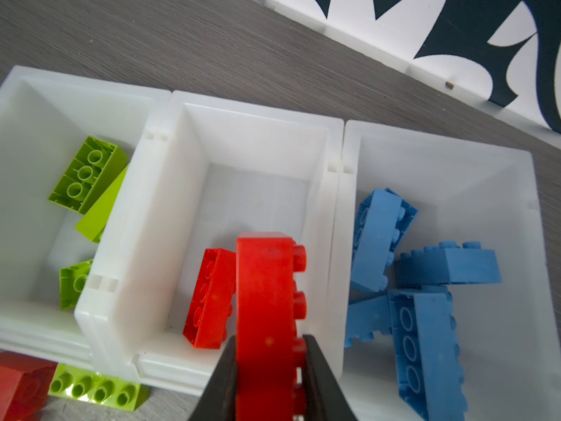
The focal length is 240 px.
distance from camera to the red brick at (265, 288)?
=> approximately 7.8 cm
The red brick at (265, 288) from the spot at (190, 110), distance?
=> approximately 13.6 cm
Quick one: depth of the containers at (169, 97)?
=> approximately 16.1 cm
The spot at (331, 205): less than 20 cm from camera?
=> yep
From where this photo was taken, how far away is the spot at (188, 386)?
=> approximately 15.0 cm
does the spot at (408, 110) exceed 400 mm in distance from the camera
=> nope
